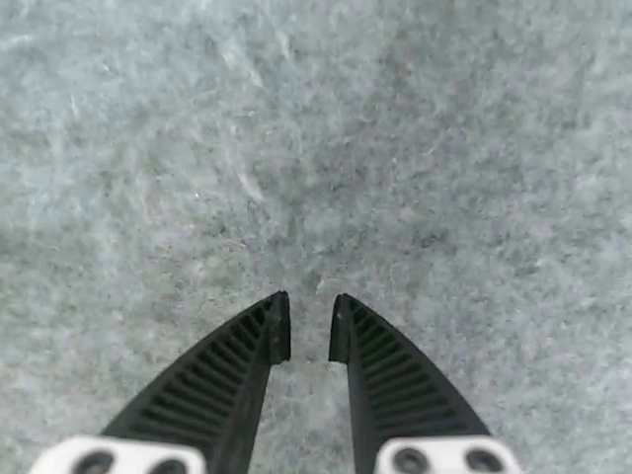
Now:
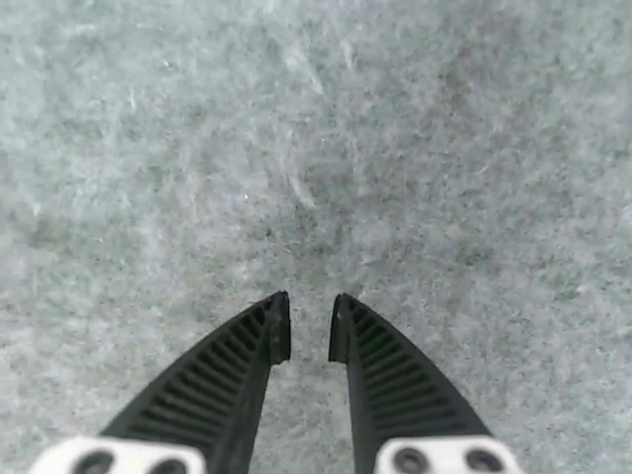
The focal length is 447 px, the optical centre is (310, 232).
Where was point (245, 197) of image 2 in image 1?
[196, 196]
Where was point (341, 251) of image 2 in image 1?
[295, 242]
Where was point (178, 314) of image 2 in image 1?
[138, 316]
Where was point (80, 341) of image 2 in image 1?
[45, 350]
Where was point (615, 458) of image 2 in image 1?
[590, 431]
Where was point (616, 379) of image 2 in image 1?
[584, 352]
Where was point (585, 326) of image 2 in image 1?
[547, 300]
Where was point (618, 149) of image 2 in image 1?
[565, 120]
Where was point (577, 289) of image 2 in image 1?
[536, 264]
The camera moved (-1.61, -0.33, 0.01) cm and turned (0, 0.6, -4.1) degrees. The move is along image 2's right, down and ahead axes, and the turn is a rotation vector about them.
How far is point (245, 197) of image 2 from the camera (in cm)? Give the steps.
In image 1: (196, 196)
Lens distortion: small
Corrected for the turn = (196, 196) rotated by (0, -0.6, 4.1) degrees = (194, 188)
Parallax in x = 194 - 245 = -51 px
Pixels from centre = 194 - 310 = -116 px
Depth = (focal length * move right - pixels from centre * move ahead) / parallax = (447 * (-1.61) - (-116) * 0.01) / (-51) = (-719.67 - (-1.16)) / (-51) = -718.51 / (-51) = 14.1 cm
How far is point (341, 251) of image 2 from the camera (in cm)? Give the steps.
In image 1: (295, 242)
Lens distortion: small
Corrected for the turn = (295, 242) rotated by (0, -0.6, 4.1) degrees = (290, 241)
Parallax in x = 290 - 341 = -51 px
Pixels from centre = 290 - 310 = -20 px
Depth = (focal length * move right - pixels from centre * move ahead) / parallax = (447 * (-1.61) - (-20) * 0.01) / (-51) = (-719.67 - (-0.2)) / (-51) = -719.47 / (-51) = 14.1 cm
